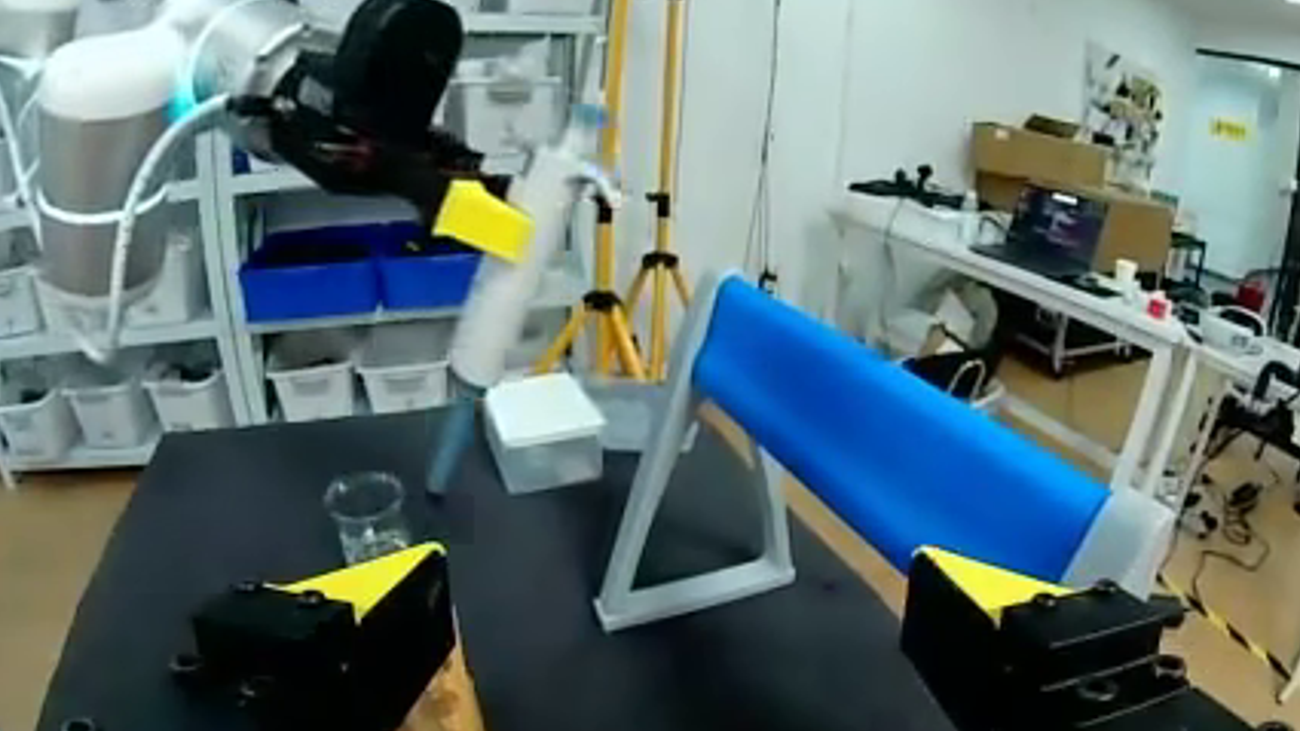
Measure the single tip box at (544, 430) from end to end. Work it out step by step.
Physical size: about 11.7 cm
Endpoints: (488, 443), (605, 417)
Size in pixels = sqrt((605 - 488)^2 + (443 - 417)^2) = 120 px
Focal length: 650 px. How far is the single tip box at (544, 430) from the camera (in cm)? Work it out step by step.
Distance from the camera = focal length * physical size / size in pixels = 650 * 11.7 / 120 = 63.4 cm
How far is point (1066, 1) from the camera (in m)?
3.073
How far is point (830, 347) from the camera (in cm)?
29.5
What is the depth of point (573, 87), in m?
2.129
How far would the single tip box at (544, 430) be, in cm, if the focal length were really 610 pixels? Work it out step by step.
Distance from the camera = focal length * physical size / size in pixels = 610 * 11.7 / 120 = 59.5 cm
